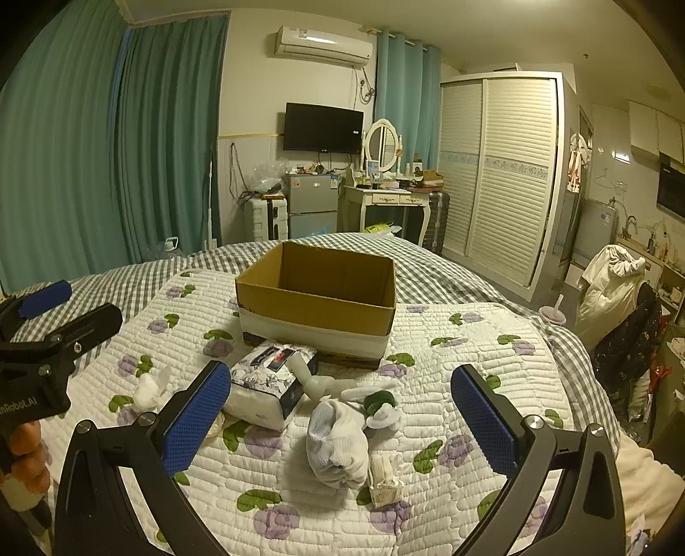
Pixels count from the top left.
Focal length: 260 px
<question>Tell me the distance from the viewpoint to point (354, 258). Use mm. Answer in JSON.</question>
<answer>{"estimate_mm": 493}</answer>
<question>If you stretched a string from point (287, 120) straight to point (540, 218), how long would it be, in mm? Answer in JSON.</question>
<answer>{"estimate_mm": 2233}</answer>
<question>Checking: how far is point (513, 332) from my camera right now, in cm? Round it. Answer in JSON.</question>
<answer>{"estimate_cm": 38}</answer>
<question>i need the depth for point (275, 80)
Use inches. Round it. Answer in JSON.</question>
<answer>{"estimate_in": 66}</answer>
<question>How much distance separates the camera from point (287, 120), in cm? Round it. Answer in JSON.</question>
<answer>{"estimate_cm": 184}</answer>
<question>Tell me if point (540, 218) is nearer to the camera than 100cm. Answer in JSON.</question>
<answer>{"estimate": false}</answer>
